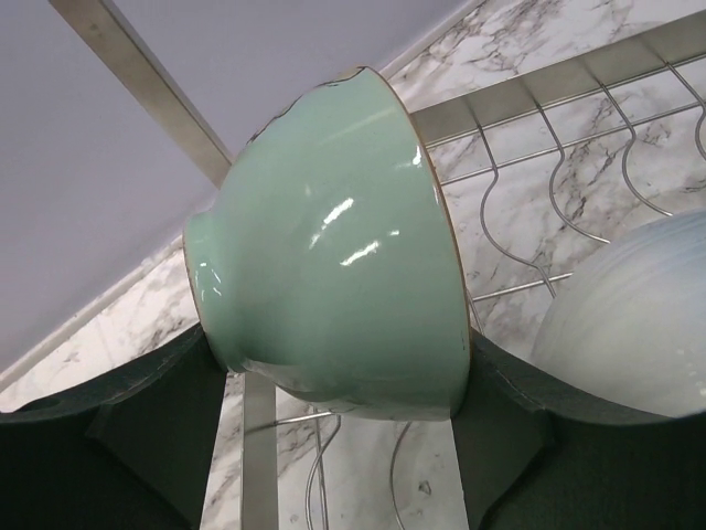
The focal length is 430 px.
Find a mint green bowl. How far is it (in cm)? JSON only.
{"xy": [327, 275], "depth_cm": 10.0}
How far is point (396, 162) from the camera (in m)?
0.097
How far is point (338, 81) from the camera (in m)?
0.115
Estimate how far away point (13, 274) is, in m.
0.349
